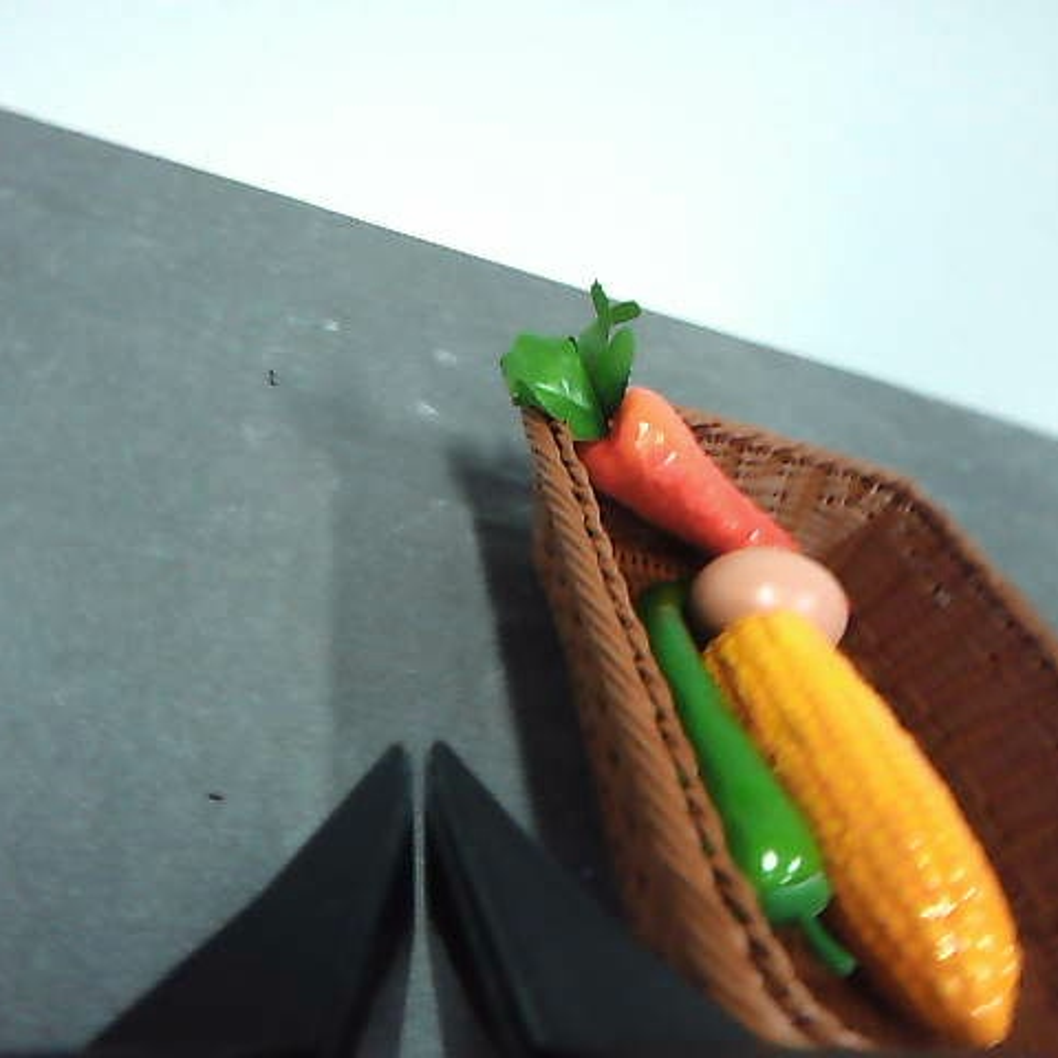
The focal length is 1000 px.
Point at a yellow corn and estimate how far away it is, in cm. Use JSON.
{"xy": [920, 902], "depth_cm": 25.9}
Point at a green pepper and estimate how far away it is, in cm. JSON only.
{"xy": [772, 847], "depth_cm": 26.9}
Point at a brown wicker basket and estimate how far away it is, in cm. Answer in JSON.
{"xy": [999, 704], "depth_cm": 37.3}
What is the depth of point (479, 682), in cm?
35.1
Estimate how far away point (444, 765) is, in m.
0.115
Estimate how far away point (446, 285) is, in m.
0.684
